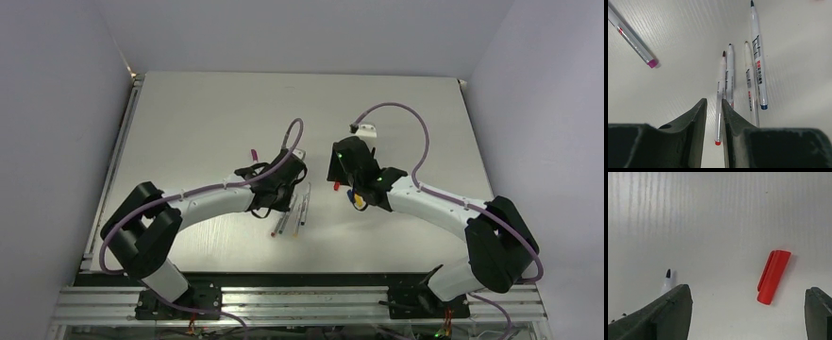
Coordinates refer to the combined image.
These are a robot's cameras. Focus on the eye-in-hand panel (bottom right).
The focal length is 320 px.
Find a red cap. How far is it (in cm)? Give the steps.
Location: (774, 276)
Endpoints: (761, 303), (782, 250)
Apparent size = √((782 − 761)² + (303 − 250)²) = 57 px
Physical size ≈ 4.1 cm
Depth = focal length × physical size ÷ apparent size = 320 × 4.1 ÷ 57 = 23.0 cm
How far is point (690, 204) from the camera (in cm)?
25.1
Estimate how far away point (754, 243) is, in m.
0.24
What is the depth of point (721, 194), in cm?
24.7
